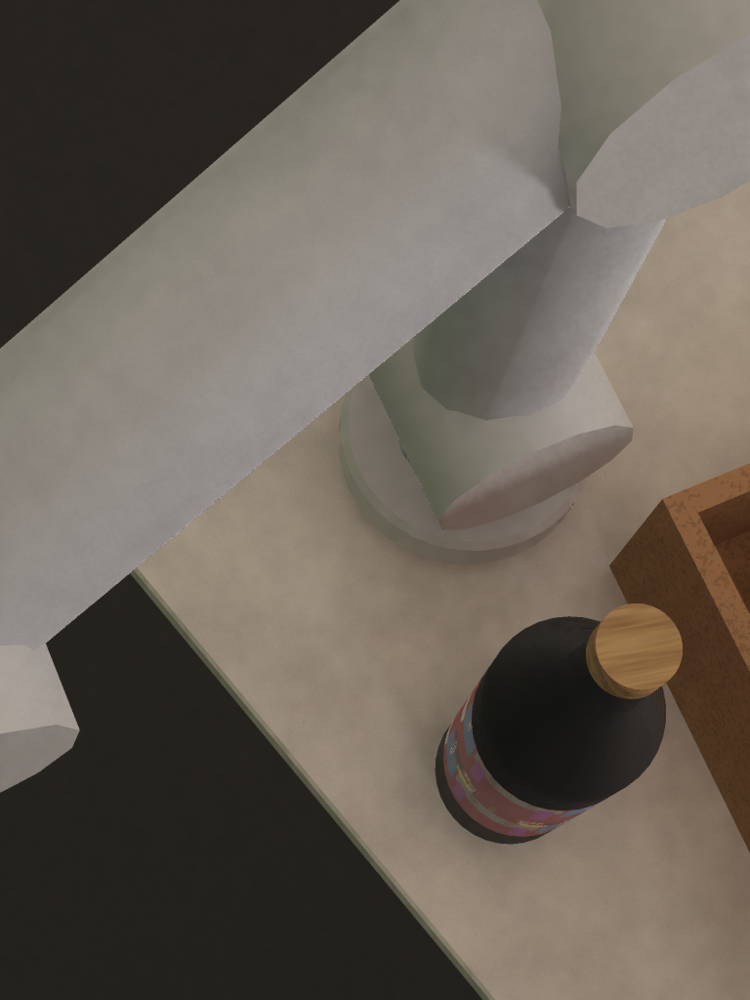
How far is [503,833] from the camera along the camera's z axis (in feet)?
2.50

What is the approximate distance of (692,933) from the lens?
2.609 feet

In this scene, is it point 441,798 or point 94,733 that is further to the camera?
point 94,733

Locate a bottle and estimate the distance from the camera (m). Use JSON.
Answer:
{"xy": [559, 723], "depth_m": 0.593}

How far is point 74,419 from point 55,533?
35mm

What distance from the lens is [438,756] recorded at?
0.80m

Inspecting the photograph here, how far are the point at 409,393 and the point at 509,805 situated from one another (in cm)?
19.8

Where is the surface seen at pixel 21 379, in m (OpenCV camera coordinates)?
(-0.106, -0.036, 0.467)

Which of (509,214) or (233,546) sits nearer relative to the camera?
(509,214)

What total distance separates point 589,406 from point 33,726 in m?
0.34

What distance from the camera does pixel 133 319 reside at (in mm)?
456

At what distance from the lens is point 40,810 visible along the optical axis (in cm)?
170.7

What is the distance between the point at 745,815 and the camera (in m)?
0.79

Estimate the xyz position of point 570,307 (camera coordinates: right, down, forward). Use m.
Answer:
(0.076, -0.075, 0.603)

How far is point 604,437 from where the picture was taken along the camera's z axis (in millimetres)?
740

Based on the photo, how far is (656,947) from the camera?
792 mm

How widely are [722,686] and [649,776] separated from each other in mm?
86
